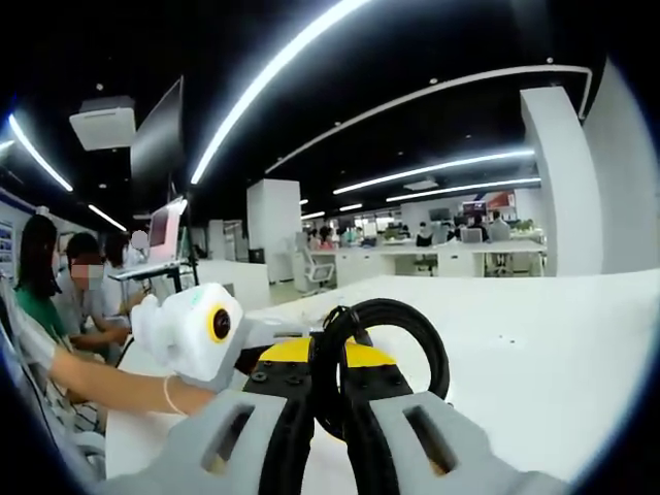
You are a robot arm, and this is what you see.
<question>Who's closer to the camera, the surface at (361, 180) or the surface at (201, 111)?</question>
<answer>The surface at (201, 111) sits closer.</answer>
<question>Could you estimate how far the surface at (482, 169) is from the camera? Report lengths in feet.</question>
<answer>I'd say 12.7 feet.</answer>
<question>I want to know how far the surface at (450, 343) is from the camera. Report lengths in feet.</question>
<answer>Somewhere near 1.1 feet.</answer>
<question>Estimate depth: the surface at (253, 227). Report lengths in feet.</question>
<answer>I'd say 16.0 feet.</answer>
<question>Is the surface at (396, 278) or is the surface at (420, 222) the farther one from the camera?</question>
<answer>The surface at (420, 222) is farther.</answer>
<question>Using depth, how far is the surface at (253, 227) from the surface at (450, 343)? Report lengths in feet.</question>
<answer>About 16.4 feet, straight-line.</answer>
